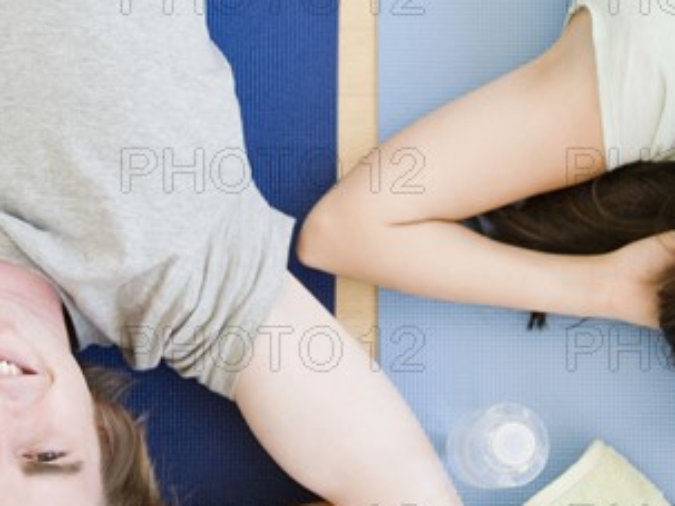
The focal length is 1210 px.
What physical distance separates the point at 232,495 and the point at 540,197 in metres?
0.50

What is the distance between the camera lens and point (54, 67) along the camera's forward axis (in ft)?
3.65

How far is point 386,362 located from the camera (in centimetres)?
143

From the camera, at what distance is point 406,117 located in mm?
1444

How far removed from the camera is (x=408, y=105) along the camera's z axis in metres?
1.44

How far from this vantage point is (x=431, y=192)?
1325mm

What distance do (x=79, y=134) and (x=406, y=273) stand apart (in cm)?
42

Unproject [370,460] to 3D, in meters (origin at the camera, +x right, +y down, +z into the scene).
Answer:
(0.03, 0.21, 1.25)

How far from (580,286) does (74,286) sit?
561 mm

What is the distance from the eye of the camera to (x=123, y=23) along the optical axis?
1136 mm

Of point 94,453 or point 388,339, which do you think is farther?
point 388,339

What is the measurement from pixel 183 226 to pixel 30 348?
0.18m

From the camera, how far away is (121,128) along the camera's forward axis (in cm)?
112

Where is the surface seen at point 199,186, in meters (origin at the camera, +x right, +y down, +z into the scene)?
(-0.13, -0.06, 1.16)

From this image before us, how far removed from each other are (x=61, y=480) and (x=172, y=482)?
0.38m

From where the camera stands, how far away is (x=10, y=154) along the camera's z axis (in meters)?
1.12

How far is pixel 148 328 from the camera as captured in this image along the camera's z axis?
3.96 feet

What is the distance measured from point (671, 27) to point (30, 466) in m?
0.77

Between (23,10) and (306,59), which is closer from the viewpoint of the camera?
(23,10)

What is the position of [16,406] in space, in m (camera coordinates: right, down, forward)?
(-0.27, 0.13, 1.04)

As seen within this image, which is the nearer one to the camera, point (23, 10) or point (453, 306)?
point (23, 10)
